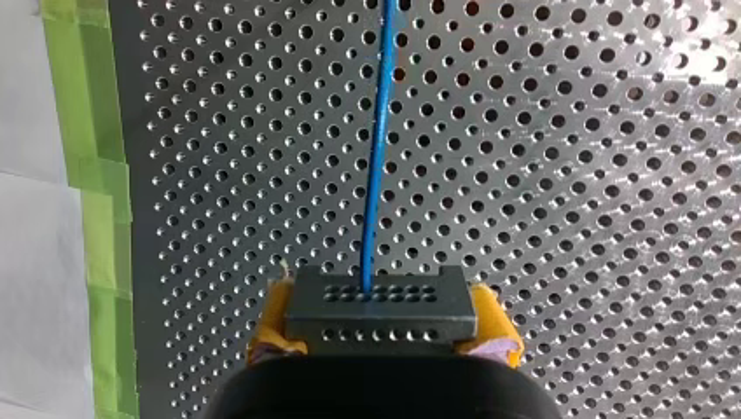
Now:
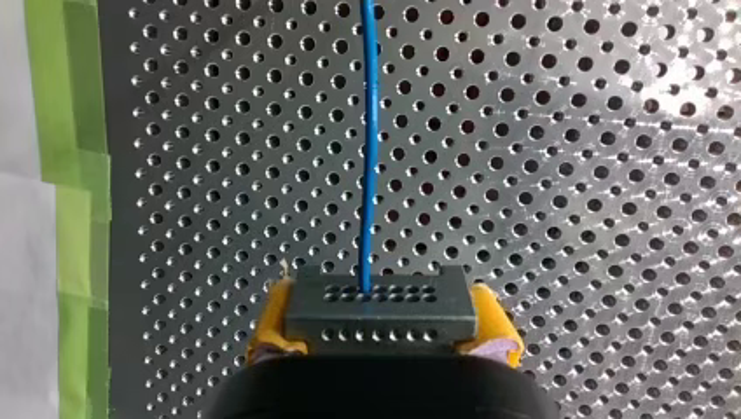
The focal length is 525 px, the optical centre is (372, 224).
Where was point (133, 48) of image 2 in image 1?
[145, 67]
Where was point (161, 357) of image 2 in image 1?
[181, 342]
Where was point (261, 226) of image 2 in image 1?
[267, 229]
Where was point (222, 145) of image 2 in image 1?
[230, 157]
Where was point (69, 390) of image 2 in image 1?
[100, 368]
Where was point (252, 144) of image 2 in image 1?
[257, 156]
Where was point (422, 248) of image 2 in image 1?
[414, 251]
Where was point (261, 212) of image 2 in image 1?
[266, 217]
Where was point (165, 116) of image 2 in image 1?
[176, 129]
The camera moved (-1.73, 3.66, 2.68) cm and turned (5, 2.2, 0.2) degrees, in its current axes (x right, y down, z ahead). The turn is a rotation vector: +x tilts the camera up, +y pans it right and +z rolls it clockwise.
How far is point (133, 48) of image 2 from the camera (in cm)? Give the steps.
In image 1: (145, 67)
Lens distortion: small
With the camera's turn undone = (145, 67) rotated by (-5, -2.2, -0.2) degrees = (126, 114)
Shift in y = 114 − 48 = 66 px
Pixels from centre = 114 − 224 = -110 px
Depth = (focal length × move down − pixels from centre × move ahead) ÷ shift = (525 × 3.66 − (-110) × 2.68) ÷ 66 = (1921.5 − (-294.8)) ÷ 66 = 2216.3 ÷ 66 = 33.6 cm
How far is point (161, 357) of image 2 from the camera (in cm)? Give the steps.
In image 1: (181, 342)
Lens distortion: small
With the camera's turn undone = (181, 342) rotated by (-5, -2.2, -0.2) degrees = (153, 394)
Shift in y = 394 − 357 = 37 px
Pixels from centre = 394 − 224 = 170 px
Depth = (focal length × move down − pixels from centre × move ahead) ÷ shift = (525 × 3.66 − 170 × 2.68) ÷ 37 = (1921.5 − 455.6) ÷ 37 = 1465.9 ÷ 37 = 39.6 cm
